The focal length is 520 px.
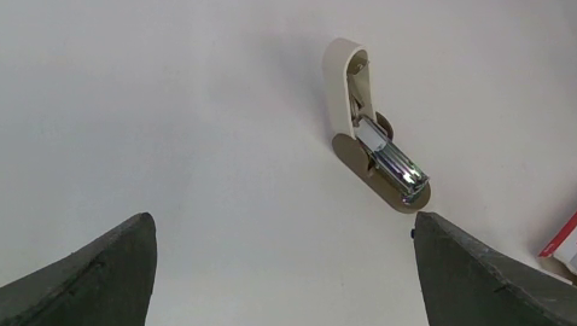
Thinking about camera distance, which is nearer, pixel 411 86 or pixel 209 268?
pixel 209 268

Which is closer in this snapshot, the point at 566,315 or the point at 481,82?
the point at 566,315

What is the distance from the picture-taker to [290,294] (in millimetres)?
276

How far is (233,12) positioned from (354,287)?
7.43 inches

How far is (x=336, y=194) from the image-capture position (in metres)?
0.30

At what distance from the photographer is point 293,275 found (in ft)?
0.92

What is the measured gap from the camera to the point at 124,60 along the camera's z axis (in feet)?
1.02

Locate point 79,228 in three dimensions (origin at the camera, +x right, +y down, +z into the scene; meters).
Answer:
(-0.108, 0.034, 0.268)

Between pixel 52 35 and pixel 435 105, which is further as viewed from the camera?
pixel 435 105

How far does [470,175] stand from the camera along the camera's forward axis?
0.33 meters

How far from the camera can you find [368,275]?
28.8 centimetres

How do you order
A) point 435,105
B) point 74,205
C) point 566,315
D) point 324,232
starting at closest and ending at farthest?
point 566,315 → point 74,205 → point 324,232 → point 435,105

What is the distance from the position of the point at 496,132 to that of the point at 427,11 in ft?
0.33

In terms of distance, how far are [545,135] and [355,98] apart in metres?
0.16

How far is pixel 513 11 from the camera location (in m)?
0.39

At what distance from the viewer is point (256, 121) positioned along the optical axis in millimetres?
312

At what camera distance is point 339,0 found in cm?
36.0

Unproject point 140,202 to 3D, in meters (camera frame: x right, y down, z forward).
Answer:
(-0.079, 0.021, 0.280)

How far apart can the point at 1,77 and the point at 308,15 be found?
0.625 feet

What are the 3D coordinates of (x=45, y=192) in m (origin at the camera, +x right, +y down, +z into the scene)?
(-0.127, 0.015, 0.272)

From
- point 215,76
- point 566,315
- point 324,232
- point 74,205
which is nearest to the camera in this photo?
point 566,315

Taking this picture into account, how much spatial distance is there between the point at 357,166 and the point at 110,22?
174 mm

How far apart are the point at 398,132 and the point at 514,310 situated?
0.25 metres
